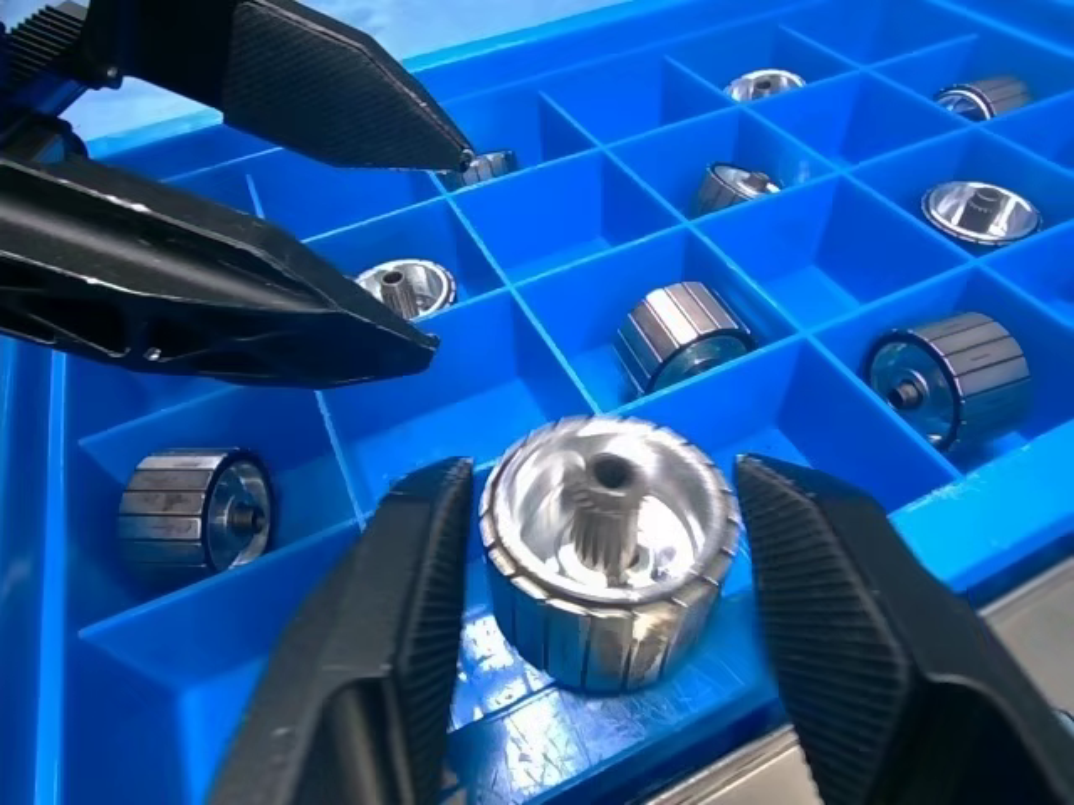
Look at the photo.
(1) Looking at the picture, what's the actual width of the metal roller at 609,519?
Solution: ~0.034 m.
